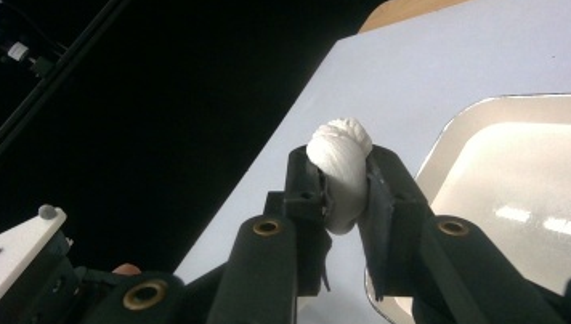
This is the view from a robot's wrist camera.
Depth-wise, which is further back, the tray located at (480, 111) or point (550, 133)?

the tray located at (480, 111)

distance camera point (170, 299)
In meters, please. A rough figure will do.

0.06 meters

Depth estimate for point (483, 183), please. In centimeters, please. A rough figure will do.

20 centimeters

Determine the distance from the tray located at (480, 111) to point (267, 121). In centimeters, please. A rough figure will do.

91 centimeters

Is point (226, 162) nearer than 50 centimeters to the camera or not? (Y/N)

N

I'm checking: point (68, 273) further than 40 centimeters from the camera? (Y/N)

N

